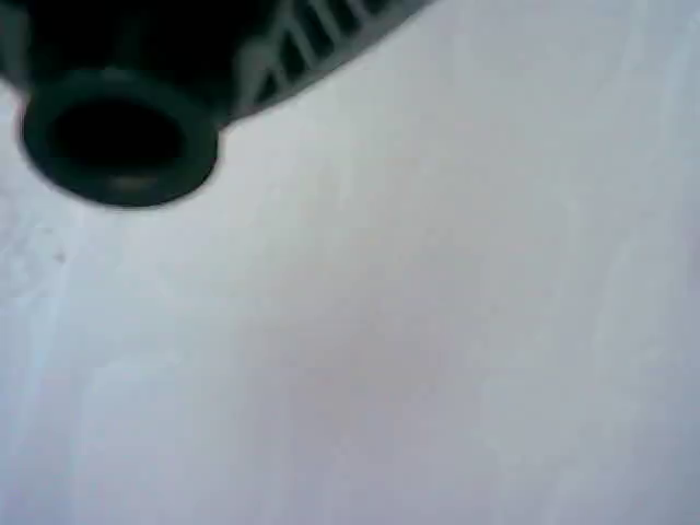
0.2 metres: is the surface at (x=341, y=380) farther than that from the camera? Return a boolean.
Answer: True
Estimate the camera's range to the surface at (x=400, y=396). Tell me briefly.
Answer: The surface at (x=400, y=396) is at a depth of 0.275 metres.
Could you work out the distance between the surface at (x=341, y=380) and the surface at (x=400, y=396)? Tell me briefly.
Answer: The surface at (x=341, y=380) and the surface at (x=400, y=396) are 0.034 metres apart.
